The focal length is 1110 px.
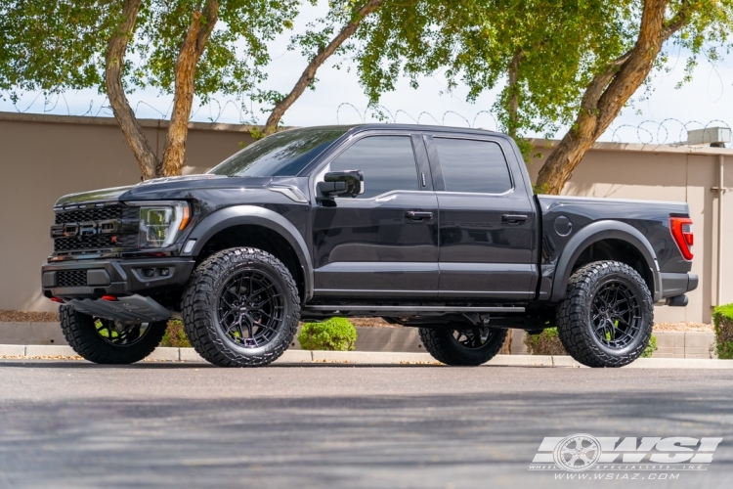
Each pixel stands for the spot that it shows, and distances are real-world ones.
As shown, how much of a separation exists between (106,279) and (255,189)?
1.32 metres

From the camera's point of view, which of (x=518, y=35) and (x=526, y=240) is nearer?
(x=526, y=240)

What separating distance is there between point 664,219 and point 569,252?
47.3 inches

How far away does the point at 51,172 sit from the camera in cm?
1812

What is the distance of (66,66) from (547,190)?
7.61 meters

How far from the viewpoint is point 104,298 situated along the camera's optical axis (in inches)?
330

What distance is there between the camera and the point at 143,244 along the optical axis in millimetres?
8289

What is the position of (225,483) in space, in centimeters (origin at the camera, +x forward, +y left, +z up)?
(371, 47, -80)

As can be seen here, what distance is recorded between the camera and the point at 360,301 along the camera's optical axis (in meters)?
9.14

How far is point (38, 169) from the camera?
1811cm

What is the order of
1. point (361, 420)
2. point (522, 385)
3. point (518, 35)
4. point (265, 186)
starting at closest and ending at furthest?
point (361, 420), point (522, 385), point (265, 186), point (518, 35)

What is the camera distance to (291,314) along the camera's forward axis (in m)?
8.41

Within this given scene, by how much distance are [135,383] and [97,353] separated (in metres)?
2.77

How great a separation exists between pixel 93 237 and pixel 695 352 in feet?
37.7

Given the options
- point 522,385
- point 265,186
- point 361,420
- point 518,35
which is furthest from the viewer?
point 518,35

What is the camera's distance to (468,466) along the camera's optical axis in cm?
404

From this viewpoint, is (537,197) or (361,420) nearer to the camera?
(361,420)

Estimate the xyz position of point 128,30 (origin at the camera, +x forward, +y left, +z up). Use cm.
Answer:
(1605, 343, 308)

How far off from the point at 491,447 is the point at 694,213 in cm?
1666

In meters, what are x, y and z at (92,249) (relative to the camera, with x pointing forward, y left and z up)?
(8.67, 2.14, -0.04)

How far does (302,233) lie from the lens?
873 cm

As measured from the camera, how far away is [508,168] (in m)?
10.1
